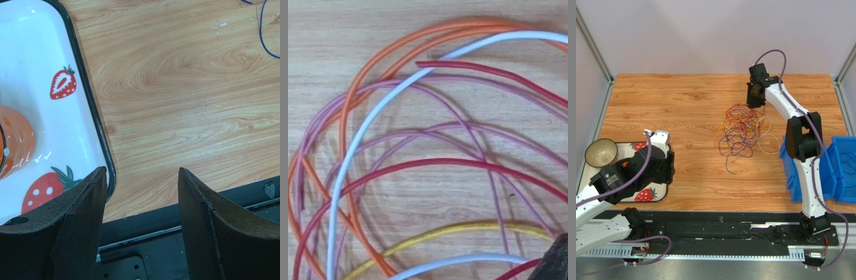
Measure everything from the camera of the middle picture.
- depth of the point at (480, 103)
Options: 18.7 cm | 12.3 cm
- 18.7 cm
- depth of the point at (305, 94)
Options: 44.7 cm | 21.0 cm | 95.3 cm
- 21.0 cm
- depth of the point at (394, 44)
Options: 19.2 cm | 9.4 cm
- 19.2 cm
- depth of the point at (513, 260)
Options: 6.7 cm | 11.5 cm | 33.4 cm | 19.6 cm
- 19.6 cm
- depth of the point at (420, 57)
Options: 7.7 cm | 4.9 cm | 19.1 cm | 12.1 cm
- 19.1 cm
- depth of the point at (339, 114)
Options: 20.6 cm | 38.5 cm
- 20.6 cm
